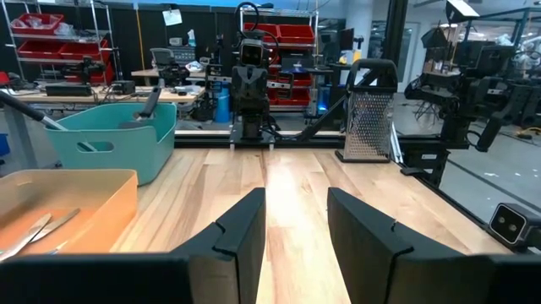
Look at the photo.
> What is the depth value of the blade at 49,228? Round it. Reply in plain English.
Around 15 inches.
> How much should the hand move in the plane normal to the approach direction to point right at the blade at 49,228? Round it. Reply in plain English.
Shift 13 inches left and 7 inches down.
